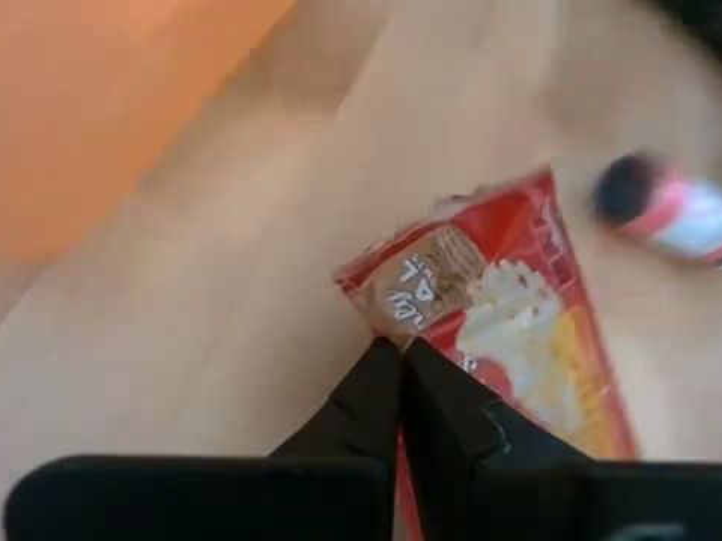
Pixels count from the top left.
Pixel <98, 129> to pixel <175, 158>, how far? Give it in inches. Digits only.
0.9
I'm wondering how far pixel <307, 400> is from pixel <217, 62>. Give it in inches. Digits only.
4.9
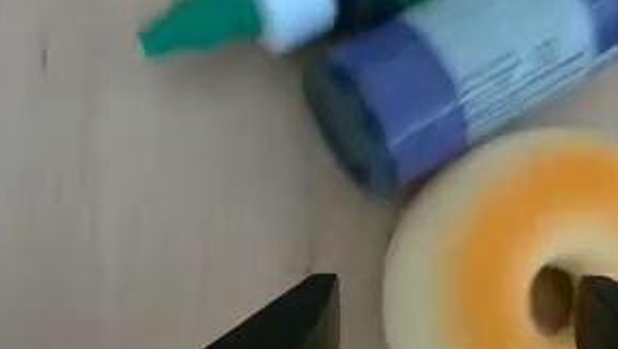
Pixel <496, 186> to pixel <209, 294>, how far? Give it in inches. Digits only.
2.8
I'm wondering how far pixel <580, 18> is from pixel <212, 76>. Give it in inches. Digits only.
3.5
